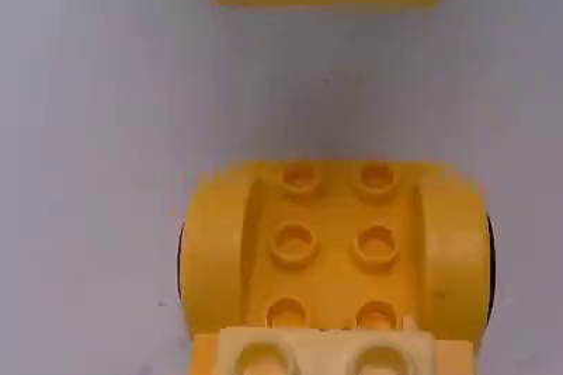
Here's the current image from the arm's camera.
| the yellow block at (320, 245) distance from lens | 4.1 inches |
